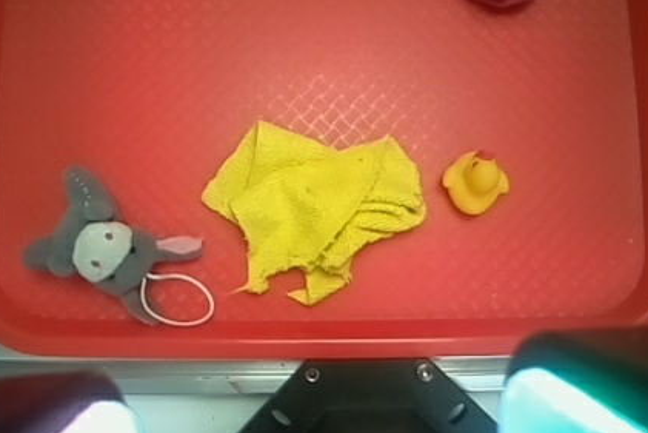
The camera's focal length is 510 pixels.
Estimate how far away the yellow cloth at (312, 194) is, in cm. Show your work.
True size ≈ 9.4 cm
Opposite edges: (248, 246), (385, 136)
Apparent size = √((385 - 248)² + (246 - 136)²) = 176 px
Distance = focal length × true size / apparent size = 510 × 9.4 / 176 = 27.2 cm
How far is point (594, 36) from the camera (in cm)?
30.0
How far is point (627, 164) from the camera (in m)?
0.295
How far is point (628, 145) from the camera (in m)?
0.296
